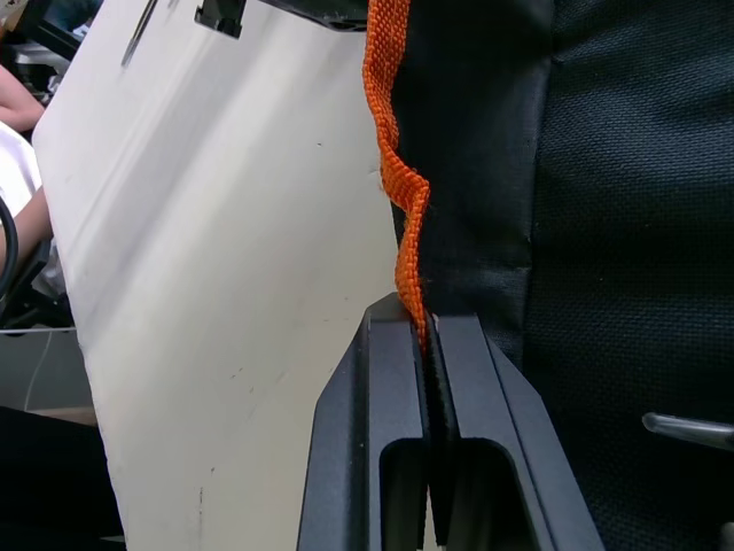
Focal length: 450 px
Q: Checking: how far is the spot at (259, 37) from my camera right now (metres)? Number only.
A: 0.249
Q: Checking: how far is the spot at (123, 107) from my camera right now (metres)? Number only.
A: 0.367
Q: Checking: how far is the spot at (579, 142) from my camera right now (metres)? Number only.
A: 0.106
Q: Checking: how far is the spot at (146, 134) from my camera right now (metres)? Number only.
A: 0.318
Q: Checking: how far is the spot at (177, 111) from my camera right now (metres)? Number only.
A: 0.294
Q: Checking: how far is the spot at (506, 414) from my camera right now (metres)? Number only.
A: 0.062
